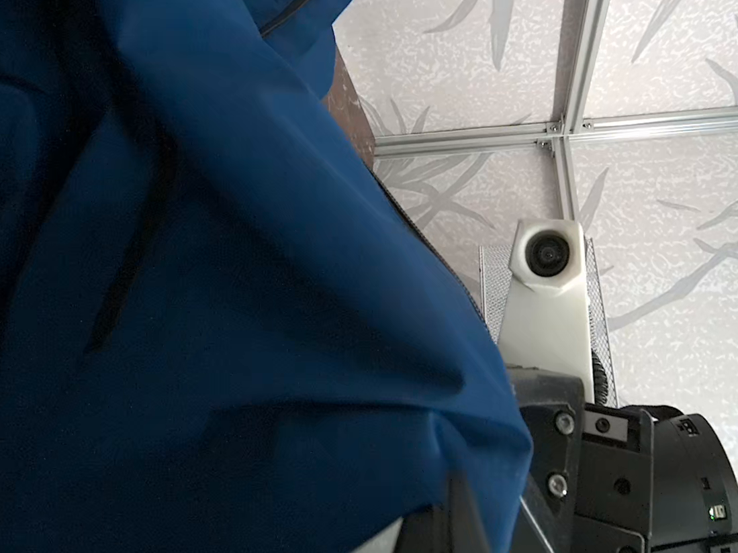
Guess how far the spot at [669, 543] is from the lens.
Around 22.8 cm
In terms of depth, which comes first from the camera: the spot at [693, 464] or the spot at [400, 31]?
The spot at [693, 464]
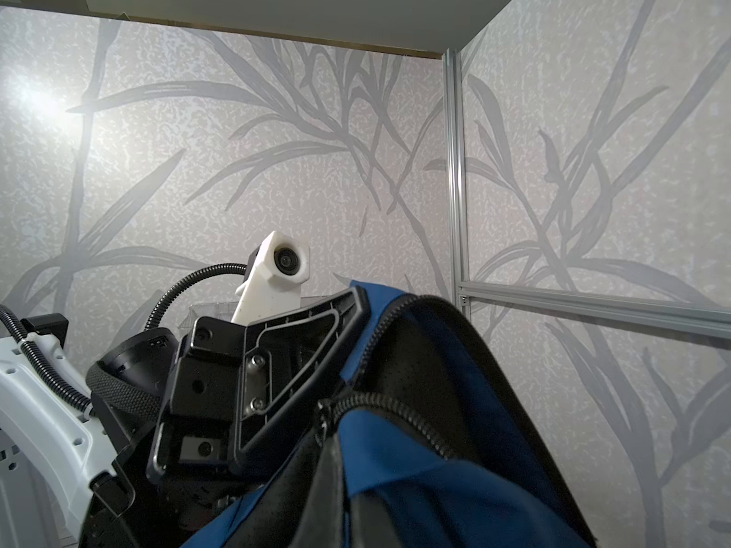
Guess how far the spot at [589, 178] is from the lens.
Around 53.9 cm
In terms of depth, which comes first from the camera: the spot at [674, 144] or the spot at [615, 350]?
The spot at [674, 144]
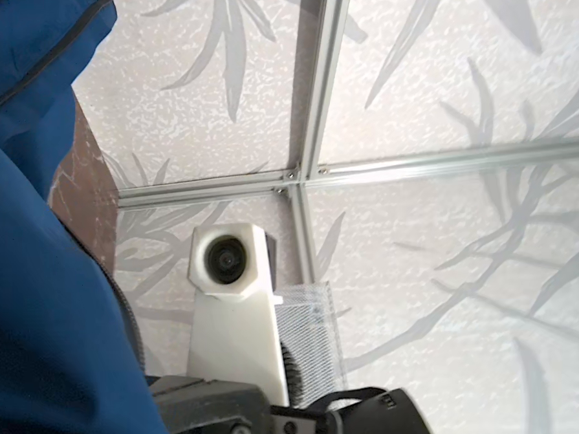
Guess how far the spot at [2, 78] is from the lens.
Around 28.2 cm
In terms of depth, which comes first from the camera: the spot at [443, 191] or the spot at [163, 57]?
The spot at [163, 57]
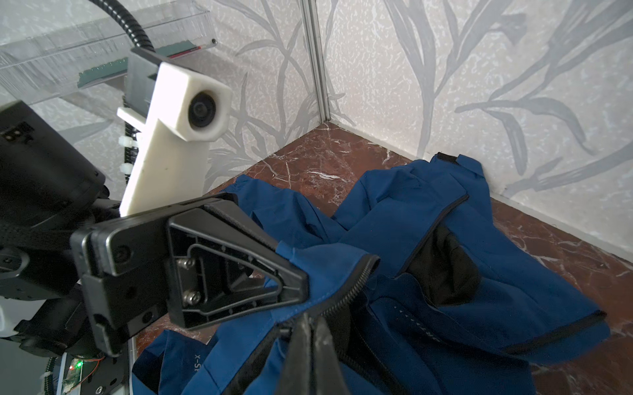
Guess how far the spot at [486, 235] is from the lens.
Around 38.1 cm
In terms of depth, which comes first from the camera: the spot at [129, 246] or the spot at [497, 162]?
The spot at [129, 246]
